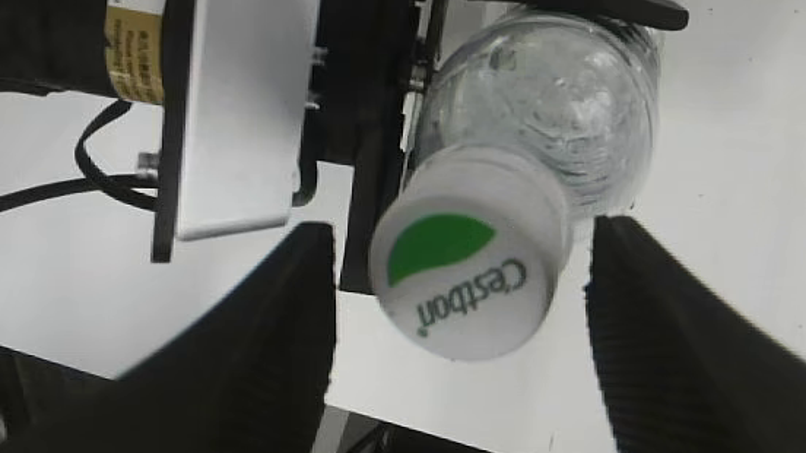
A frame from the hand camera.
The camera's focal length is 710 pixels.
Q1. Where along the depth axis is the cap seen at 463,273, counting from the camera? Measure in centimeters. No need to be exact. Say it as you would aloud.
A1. twelve centimetres

